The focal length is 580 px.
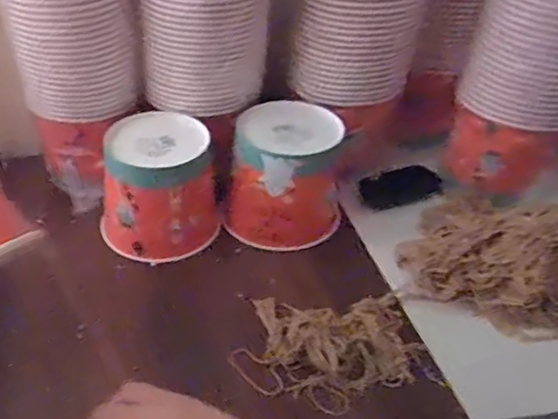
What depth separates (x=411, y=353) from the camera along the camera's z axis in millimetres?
675

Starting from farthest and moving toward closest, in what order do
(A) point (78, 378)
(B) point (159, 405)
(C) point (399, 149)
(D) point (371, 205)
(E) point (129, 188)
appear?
(C) point (399, 149) > (D) point (371, 205) > (E) point (129, 188) > (A) point (78, 378) > (B) point (159, 405)

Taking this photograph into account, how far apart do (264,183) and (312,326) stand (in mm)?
199

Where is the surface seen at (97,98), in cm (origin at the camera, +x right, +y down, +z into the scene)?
(-25.6, -15.6, 79.3)

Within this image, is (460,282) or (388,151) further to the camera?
(388,151)

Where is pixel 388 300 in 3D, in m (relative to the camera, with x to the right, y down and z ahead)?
(0.128, 0.114, 0.752)

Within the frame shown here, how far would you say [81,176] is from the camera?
82.6cm

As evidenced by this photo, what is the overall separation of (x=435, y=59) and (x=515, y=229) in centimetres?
29.6

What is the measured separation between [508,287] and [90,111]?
57.9 centimetres

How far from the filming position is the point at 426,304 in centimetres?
75.2

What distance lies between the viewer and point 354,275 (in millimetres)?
815

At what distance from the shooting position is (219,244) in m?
0.811

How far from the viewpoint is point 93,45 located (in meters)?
0.744

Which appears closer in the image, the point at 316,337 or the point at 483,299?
the point at 316,337

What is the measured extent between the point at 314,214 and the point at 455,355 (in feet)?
0.833

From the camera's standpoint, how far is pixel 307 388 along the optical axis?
631mm

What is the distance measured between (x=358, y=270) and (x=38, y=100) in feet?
1.617

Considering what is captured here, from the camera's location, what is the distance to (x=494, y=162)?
910 millimetres

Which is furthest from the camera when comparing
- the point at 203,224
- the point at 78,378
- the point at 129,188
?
the point at 203,224

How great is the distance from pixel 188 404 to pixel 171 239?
0.451 meters

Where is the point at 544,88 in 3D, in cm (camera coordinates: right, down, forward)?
(38.7, -17.7, 102.3)

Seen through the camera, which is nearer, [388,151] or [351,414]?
[351,414]

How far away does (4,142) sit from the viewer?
3.066 feet
